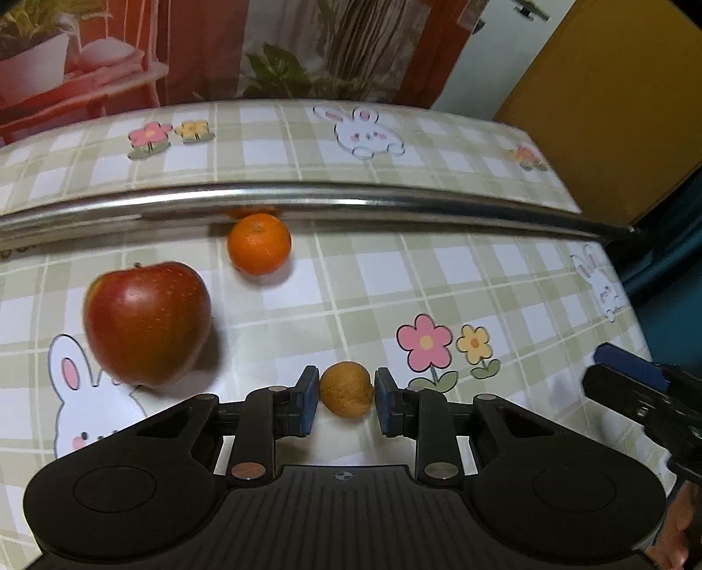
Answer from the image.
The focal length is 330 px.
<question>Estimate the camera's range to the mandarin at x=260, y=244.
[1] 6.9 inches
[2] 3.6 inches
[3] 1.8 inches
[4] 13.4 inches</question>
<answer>[1] 6.9 inches</answer>
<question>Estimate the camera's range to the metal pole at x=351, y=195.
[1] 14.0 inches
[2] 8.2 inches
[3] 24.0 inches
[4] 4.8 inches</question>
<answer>[2] 8.2 inches</answer>
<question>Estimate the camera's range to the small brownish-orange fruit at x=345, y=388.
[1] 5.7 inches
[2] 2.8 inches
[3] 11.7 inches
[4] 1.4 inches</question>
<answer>[1] 5.7 inches</answer>
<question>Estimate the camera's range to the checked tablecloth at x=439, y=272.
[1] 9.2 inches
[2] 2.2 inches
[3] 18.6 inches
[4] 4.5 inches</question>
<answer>[1] 9.2 inches</answer>
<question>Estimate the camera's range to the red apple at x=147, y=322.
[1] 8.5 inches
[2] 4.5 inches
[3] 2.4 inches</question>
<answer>[2] 4.5 inches</answer>
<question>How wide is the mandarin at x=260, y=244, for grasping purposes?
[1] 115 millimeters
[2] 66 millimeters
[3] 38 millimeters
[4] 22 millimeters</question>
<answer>[3] 38 millimeters</answer>
